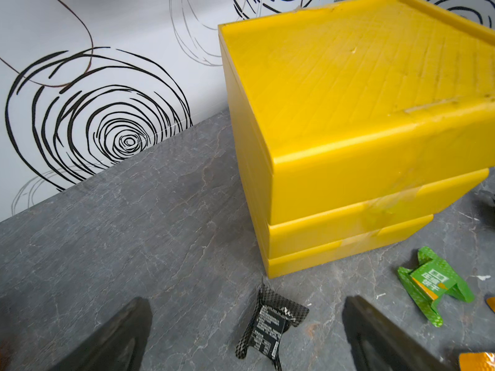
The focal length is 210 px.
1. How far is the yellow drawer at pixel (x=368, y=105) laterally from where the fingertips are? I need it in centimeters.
7.4 centimeters to the right
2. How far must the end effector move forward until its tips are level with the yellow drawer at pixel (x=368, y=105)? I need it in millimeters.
Roughly 69 millimeters
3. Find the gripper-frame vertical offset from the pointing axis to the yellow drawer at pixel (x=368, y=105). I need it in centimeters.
7.3 centimeters up
